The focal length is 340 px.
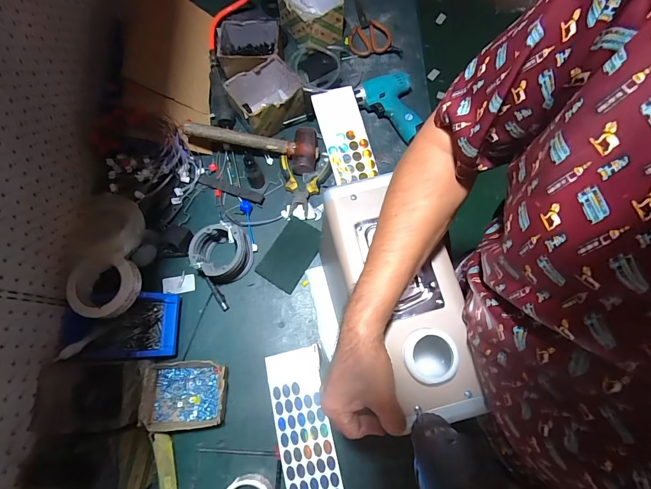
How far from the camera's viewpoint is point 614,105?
17.1 cm

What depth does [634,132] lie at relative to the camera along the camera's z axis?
16.7cm

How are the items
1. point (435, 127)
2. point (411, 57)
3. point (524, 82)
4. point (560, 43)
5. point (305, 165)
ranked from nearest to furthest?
1. point (560, 43)
2. point (524, 82)
3. point (435, 127)
4. point (305, 165)
5. point (411, 57)

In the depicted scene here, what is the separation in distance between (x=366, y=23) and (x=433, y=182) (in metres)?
0.746

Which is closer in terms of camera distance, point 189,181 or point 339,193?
point 339,193

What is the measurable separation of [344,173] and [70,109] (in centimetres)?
54.4

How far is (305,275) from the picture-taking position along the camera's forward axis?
0.696 metres

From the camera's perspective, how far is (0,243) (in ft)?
1.625

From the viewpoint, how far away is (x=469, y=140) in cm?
28.5

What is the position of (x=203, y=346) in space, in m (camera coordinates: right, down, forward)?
(-0.234, 0.195, 0.643)

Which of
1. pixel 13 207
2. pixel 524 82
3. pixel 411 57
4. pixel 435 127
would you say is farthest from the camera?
pixel 411 57

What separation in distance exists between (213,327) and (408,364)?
417 millimetres

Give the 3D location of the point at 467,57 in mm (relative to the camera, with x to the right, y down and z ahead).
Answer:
(818, -1073, 1930)

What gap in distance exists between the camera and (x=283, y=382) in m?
0.629

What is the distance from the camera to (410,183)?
34.2 centimetres

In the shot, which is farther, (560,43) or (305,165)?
(305,165)

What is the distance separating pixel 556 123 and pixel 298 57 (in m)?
0.776

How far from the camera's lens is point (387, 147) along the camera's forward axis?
779 mm

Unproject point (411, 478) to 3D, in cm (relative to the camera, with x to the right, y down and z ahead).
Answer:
(15.0, 40.9, 58.8)

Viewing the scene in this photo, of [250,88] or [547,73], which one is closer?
[547,73]

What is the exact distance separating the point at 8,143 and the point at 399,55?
2.699ft

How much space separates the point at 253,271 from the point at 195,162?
0.915ft

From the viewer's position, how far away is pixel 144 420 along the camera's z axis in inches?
22.33
